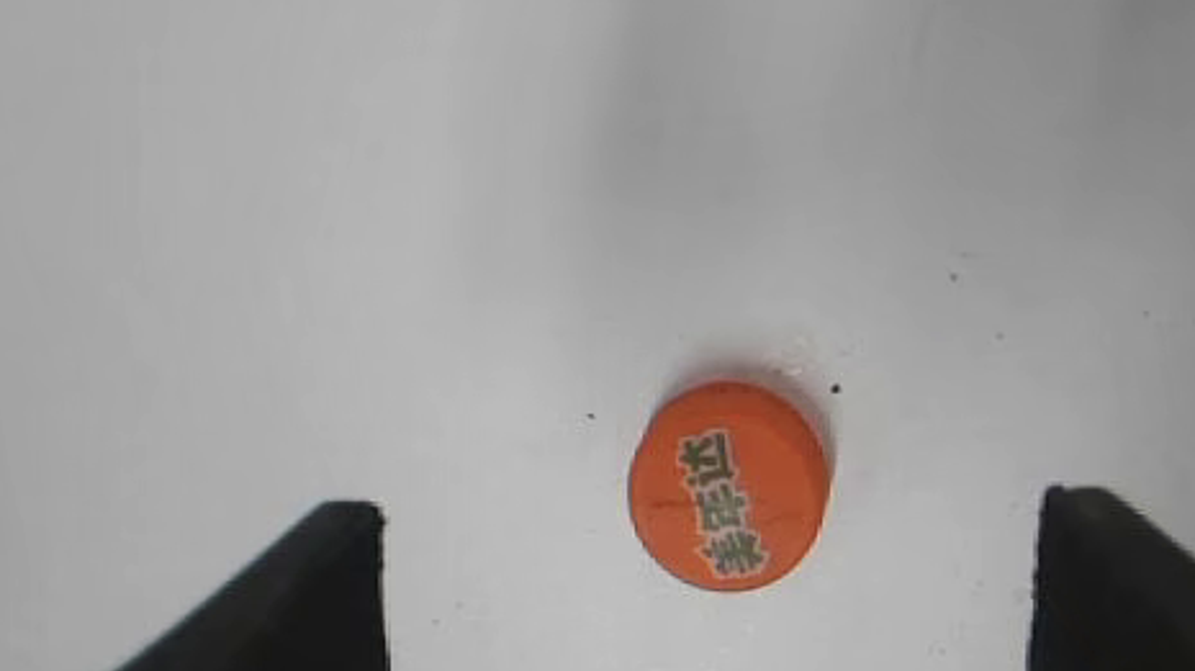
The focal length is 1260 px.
Prompt: How wide does the small round orange cap measure?
Response: 28 millimetres.

